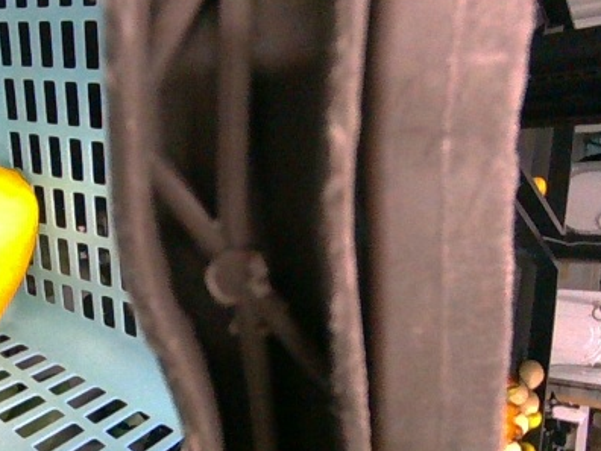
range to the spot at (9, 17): 28.2 centimetres.
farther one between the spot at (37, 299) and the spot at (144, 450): The spot at (37, 299).
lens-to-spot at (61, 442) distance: 25.3 centimetres.
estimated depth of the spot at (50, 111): 29.0 centimetres.
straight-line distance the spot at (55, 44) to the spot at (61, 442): 18.1 centimetres.
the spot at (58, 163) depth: 29.9 centimetres.
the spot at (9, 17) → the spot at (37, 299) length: 14.6 centimetres.
